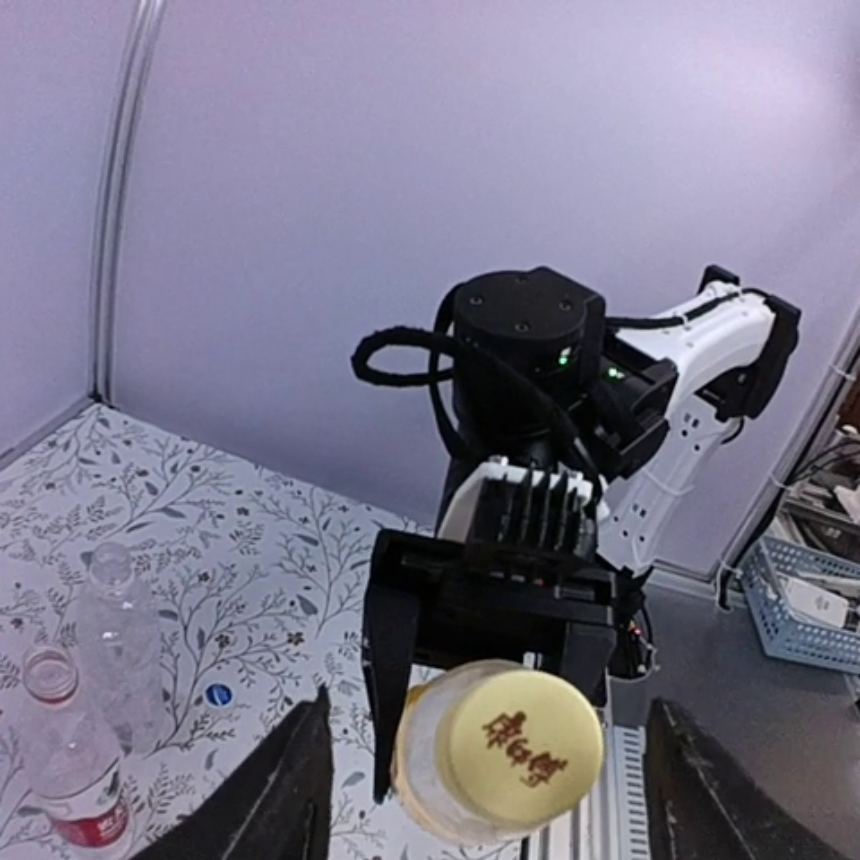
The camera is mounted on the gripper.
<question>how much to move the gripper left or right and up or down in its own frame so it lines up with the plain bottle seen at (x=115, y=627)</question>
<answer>left by 250mm; down by 185mm</answer>
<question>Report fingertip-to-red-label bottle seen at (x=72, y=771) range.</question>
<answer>around 321mm</answer>
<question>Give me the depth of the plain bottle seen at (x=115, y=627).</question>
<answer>around 342mm</answer>
